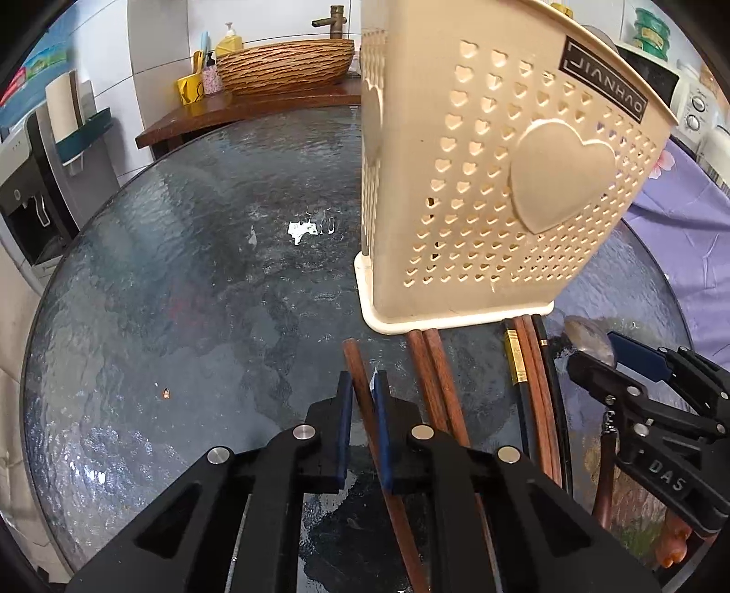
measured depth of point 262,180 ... 0.243 m
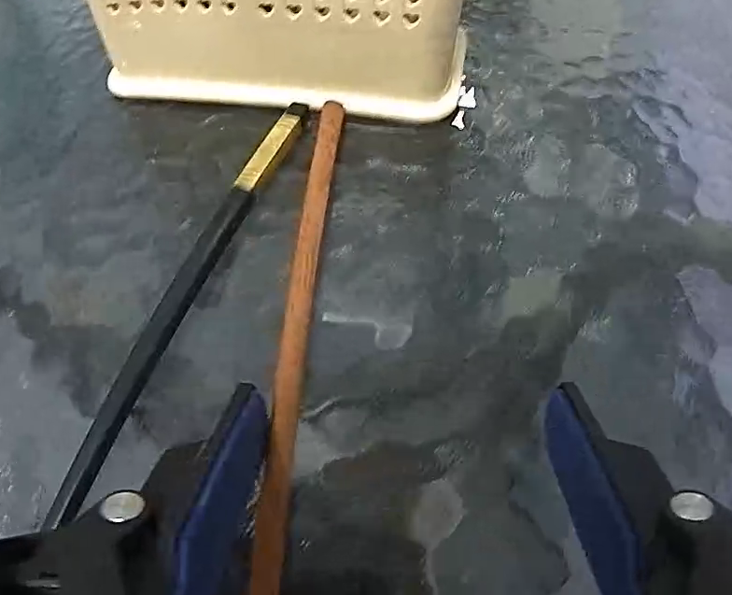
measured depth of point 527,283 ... 0.151 m
